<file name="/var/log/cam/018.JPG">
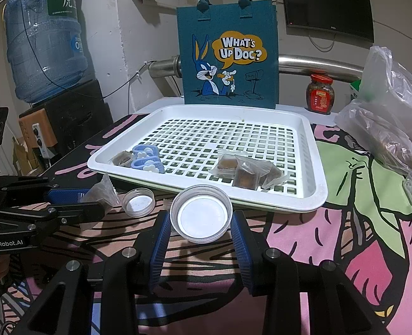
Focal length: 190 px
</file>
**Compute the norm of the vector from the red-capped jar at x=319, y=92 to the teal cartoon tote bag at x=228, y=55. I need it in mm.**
Approx. 258 millimetres

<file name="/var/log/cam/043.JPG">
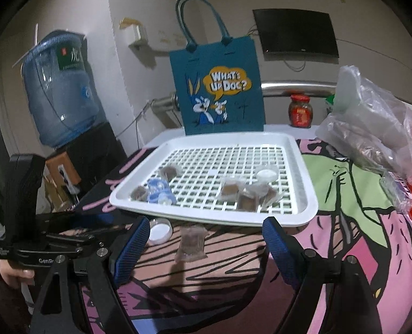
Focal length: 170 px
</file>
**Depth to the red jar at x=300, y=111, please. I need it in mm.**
Approx. 426 millimetres

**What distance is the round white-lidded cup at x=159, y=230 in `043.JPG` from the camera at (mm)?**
Approx. 213 millimetres

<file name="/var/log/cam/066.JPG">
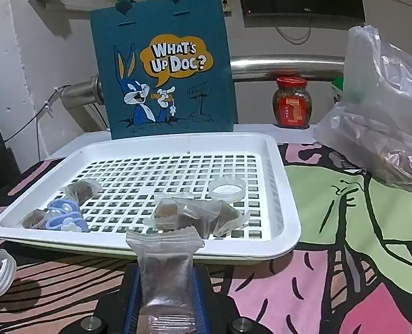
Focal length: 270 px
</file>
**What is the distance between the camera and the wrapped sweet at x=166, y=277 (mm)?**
Approx. 109 millimetres

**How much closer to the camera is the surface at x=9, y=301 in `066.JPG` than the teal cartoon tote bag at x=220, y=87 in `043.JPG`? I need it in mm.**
281 millimetres

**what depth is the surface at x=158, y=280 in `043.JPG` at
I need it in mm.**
Approx. 150 millimetres

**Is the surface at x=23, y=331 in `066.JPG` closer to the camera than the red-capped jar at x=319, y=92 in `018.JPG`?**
Yep

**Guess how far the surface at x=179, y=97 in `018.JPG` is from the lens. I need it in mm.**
Approx. 628 millimetres

